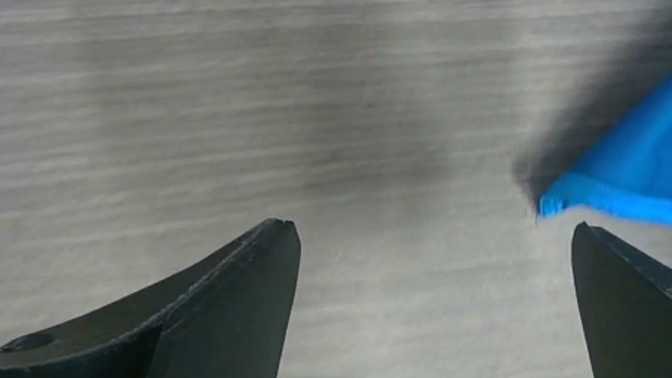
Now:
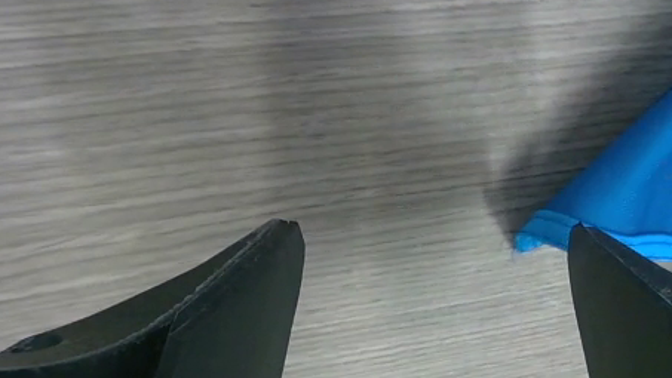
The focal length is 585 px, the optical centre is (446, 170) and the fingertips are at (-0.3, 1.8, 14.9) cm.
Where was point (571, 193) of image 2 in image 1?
[587, 161]
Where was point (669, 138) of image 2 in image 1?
out of view
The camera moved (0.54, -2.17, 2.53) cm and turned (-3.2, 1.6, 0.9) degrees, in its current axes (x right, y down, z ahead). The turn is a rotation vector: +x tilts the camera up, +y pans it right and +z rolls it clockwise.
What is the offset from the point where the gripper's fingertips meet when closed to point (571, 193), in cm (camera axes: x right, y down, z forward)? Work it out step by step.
In image 1: (587, 161)
Lens distortion: small
Corrected for the turn = (587, 161) rotated by (3.2, -1.6, -0.9) degrees = (570, 126)
Disparity in y = 126 - 193 = -67 px
Pixels from centre = 126 - 170 = -44 px
Depth = (focal length * move down - pixels from centre * move ahead) / disparity = (585 * (-2.17) - (-44) * 2.53) / (-67) = (-1269.45 - (-111.32)) / (-67) = -1158.13 / (-67) = 17.3 cm
Right of the camera = (x - centre x) * depth / focal length = (571 - 446) * 17.3 / 585 = 3.7 cm
Down from the camera = (y - centre y) * depth / focal length = (193 - 170) * 17.3 / 585 = 0.7 cm
Offset = (right, down, depth) - fingertips = (3.7, 0.7, 17.3) - (-0.3, 1.8, 14.9) = (4.0, -1.1, 2.4) cm
Is that point where the fingertips would close? no
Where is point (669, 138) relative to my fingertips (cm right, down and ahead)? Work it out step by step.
In image 1: out of view, so can't triangulate
Estimated depth ≈ 18.0 cm
Right of the camera = (x - centre x) * depth / focal length = (669 - 446) * 18.0 / 585 = 6.9 cm
Down from the camera = (y - centre y) * depth / focal length = (138 - 170) * 18.0 / 585 = -1.0 cm
Offset = (right, down, depth) - fingertips = (6.9, -1.0, 18.0) - (-0.3, 1.8, 14.9) = (7.2, -2.8, 3.1) cm
Is that point where the fingertips would close? no
